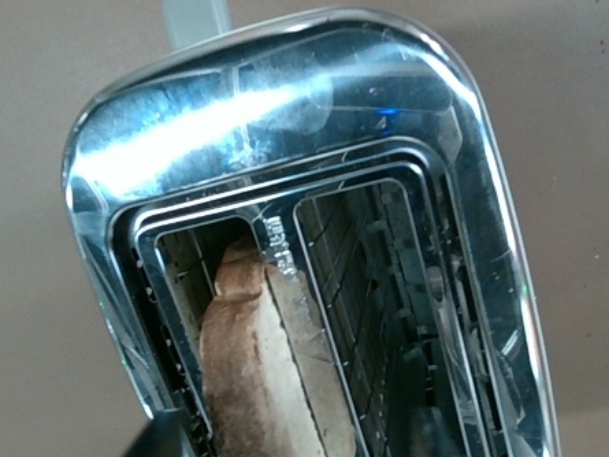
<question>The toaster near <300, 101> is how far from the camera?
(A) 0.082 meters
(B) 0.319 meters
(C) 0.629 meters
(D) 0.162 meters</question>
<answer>D</answer>
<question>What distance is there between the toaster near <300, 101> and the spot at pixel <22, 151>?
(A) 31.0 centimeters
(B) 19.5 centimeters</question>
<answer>A</answer>
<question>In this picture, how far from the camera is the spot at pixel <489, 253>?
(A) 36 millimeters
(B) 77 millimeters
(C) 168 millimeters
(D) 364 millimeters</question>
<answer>C</answer>
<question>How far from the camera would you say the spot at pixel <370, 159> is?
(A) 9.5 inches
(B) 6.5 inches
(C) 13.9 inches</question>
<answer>B</answer>
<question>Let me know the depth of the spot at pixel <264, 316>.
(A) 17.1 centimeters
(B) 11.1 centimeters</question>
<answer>A</answer>
